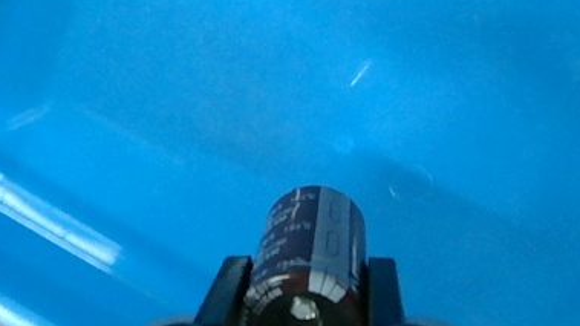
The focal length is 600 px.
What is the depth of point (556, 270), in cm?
22.9
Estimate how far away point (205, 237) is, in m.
0.24
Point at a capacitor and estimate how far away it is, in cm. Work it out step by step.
Position in the image: (303, 277)
Opposite edges: (251, 269), (367, 297)
Span in the image = sqrt((367 - 251)^2 + (297 - 269)^2) = 119 px
Real span: about 2.8 cm
Distance = focal length * real span / span in the image = 600 * 2.8 / 119 = 14.1 cm
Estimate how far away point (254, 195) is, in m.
0.24
